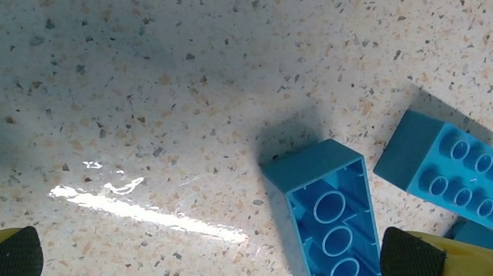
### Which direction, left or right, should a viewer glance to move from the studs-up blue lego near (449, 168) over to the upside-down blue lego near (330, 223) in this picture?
left

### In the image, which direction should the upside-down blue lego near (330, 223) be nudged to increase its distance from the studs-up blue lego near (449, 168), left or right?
left

